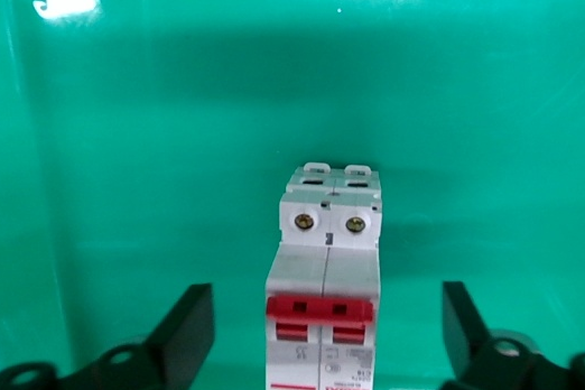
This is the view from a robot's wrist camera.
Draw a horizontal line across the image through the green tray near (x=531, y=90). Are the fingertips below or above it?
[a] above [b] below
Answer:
b
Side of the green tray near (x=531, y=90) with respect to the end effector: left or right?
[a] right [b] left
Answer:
a
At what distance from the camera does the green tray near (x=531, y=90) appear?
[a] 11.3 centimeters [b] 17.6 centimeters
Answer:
b
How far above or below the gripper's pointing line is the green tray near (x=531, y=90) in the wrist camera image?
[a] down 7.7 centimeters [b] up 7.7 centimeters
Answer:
b
